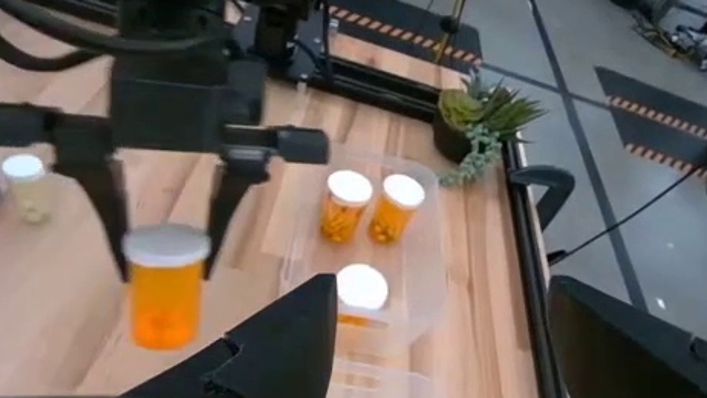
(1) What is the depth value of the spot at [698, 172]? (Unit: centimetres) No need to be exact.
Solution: 259 cm
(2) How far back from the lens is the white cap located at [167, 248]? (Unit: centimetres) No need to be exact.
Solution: 30 cm
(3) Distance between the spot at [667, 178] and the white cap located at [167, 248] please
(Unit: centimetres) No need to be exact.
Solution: 280 cm
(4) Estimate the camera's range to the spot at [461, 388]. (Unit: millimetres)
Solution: 450 mm
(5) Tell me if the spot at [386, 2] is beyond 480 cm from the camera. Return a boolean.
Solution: false
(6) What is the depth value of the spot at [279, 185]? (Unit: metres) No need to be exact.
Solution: 0.57 m
